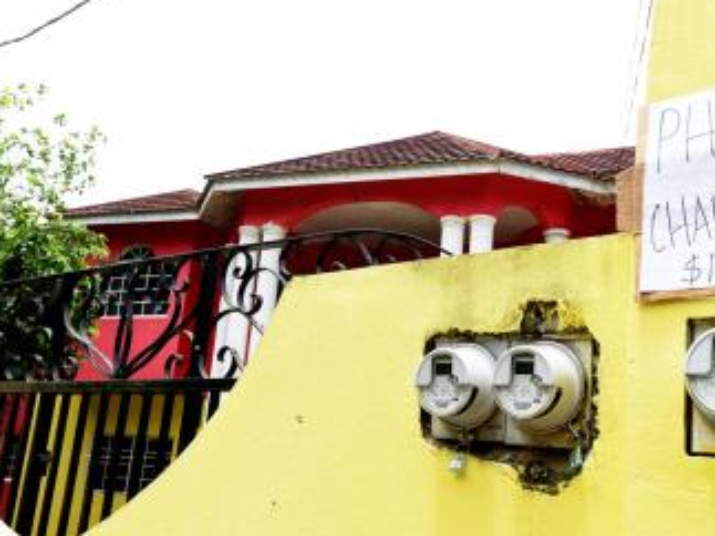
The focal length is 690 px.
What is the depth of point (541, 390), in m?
1.797
